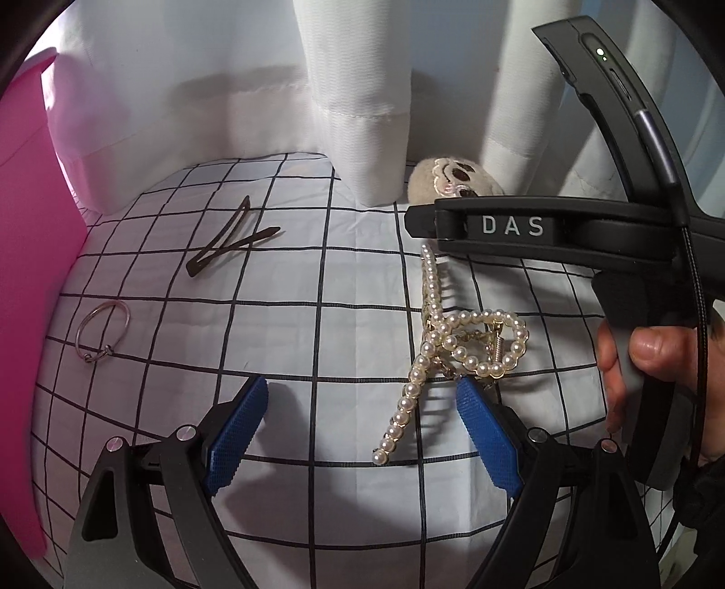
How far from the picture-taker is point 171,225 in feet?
0.546

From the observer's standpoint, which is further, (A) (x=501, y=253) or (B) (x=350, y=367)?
(B) (x=350, y=367)

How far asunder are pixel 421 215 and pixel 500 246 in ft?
0.238

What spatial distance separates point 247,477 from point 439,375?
10.1 cm

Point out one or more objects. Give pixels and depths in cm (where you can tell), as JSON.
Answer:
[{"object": "plush", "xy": [453, 179], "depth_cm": 14.1}, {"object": "metal ring", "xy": [102, 333]}, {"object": "pink box", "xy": [32, 290]}]

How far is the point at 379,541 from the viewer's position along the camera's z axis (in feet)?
0.279

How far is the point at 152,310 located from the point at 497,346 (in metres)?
0.191

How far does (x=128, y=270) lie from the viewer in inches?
5.61

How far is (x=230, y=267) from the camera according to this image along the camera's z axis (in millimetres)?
151

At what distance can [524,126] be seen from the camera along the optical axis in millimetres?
123

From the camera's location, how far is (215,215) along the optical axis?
0.173 meters

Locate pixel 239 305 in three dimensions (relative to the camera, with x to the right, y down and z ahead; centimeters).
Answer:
(-6.6, 0.0, 13.9)

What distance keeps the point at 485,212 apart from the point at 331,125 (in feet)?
0.399

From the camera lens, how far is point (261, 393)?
10.3 cm

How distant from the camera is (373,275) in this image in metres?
0.157

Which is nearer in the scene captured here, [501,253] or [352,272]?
[501,253]

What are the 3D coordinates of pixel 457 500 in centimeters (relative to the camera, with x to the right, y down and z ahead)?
(4.2, 8.8, 9.7)
